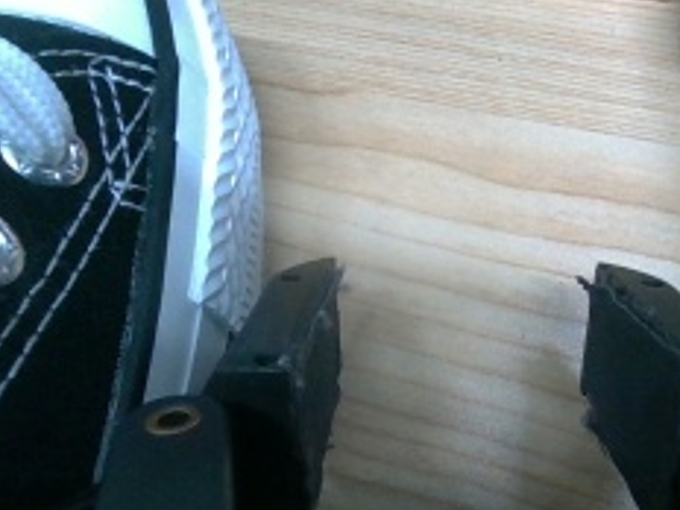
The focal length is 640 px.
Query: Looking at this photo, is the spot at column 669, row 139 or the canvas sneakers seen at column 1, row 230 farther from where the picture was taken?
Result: spot at column 669, row 139
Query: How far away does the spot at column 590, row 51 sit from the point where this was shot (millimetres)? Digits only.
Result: 151
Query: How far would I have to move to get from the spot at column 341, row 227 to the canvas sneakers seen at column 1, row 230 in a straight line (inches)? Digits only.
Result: 2.6
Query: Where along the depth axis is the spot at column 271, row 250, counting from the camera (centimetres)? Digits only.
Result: 12.5
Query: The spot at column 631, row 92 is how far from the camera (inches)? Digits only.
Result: 5.6
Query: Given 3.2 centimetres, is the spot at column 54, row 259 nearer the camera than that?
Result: Nope
